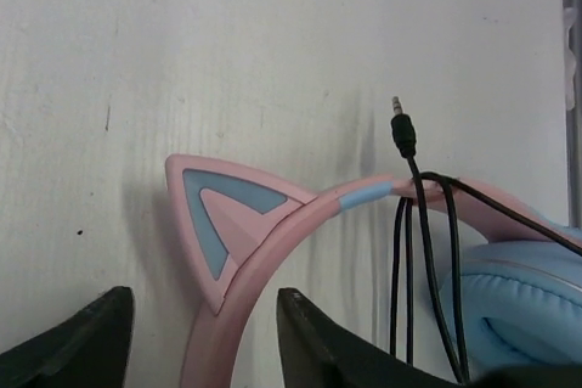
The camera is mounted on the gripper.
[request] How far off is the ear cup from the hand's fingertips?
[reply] approximately 12.5 cm
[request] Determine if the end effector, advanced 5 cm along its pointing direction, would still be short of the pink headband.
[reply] no
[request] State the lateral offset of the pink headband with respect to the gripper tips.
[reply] right: 1.2 cm
